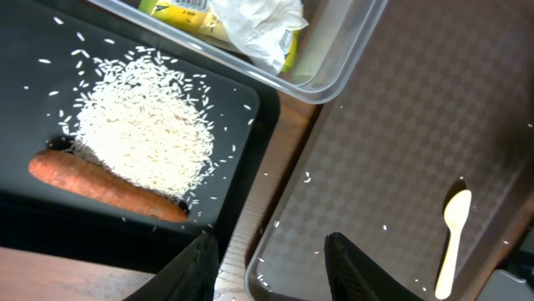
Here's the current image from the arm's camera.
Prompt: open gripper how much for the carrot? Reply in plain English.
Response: The width of the carrot is 2.3 centimeters.

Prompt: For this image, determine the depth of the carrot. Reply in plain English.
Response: Measured from the camera, the carrot is 20.7 centimeters away.

